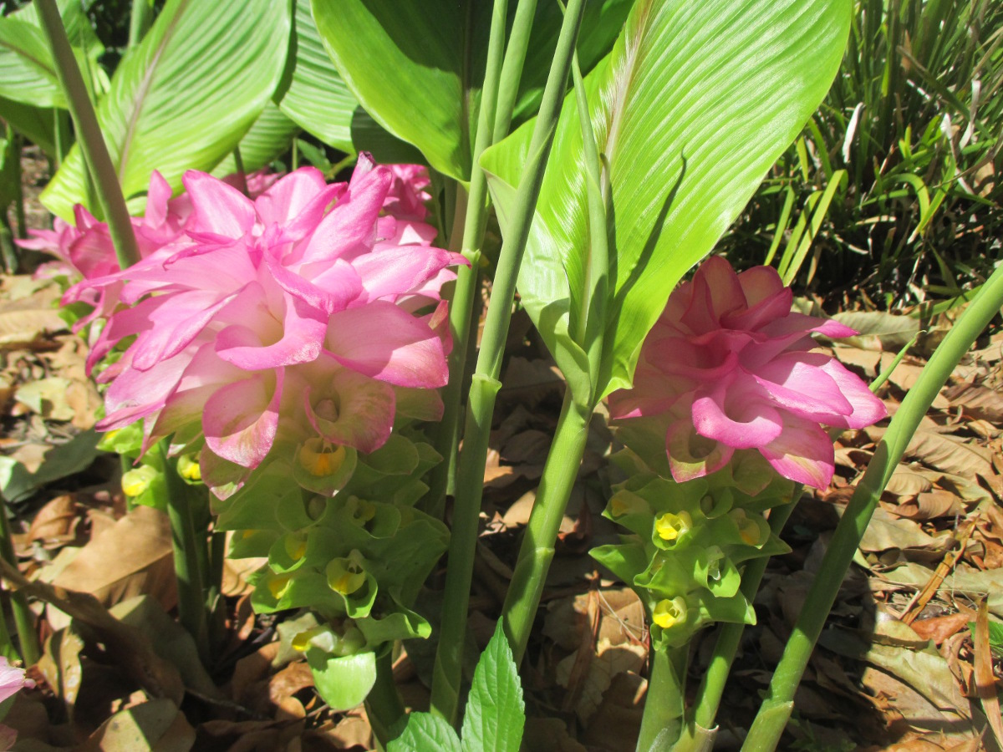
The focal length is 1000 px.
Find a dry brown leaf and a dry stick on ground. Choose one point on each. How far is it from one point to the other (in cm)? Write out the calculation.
Dry brown leaf: pixel (126, 561), depth ≈ 39.9 cm
Dry stick on ground: pixel (939, 575), depth ≈ 40.1 cm
Difference in the image plane ≈ 32.7 cm
Depth difference = 40.1 − 39.9 = 0.2 cm
Distance = √(difference in the image plane² + depth difference²) = √(32.7² + 0.2²) = 32.7 cm
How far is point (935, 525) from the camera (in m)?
0.43
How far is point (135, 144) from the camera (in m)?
0.36
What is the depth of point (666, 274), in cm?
25.3
